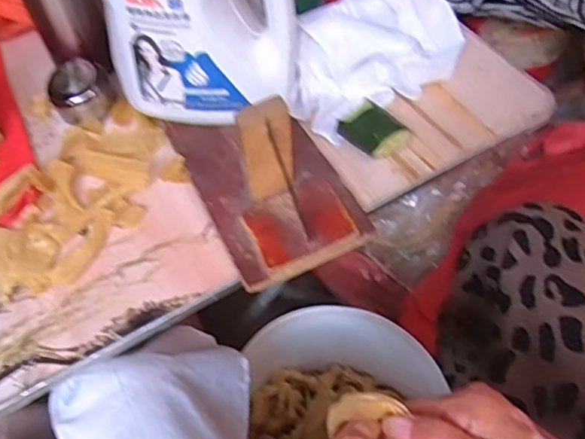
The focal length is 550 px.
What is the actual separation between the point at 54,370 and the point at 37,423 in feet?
0.508

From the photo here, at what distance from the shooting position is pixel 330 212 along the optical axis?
17.97 inches

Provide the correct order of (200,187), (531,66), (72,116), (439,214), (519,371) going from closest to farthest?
(519,371)
(200,187)
(72,116)
(439,214)
(531,66)

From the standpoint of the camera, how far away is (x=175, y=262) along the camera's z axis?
1.526ft

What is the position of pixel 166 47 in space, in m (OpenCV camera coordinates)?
(-0.104, -0.143, 0.456)

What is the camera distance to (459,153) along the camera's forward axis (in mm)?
519

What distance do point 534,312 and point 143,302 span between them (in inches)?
12.19

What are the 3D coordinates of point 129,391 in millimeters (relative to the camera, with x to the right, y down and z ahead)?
(-128, 136, 425)

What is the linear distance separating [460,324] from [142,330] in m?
0.296

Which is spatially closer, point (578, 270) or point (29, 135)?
point (578, 270)

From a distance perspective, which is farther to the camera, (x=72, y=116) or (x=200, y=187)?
(x=72, y=116)

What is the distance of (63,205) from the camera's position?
50.3 cm

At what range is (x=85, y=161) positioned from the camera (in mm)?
521

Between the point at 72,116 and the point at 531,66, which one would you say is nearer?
the point at 72,116

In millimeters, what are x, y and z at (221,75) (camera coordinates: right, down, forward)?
(-61, -124, 478)

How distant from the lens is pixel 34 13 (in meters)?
0.541

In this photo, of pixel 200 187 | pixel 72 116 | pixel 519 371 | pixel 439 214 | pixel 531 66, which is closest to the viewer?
pixel 519 371

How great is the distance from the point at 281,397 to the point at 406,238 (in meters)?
0.387

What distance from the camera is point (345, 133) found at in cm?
51.6

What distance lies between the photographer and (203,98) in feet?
1.637

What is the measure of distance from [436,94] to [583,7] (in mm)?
482

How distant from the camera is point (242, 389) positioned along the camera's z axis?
0.529 metres

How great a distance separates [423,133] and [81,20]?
0.362 m
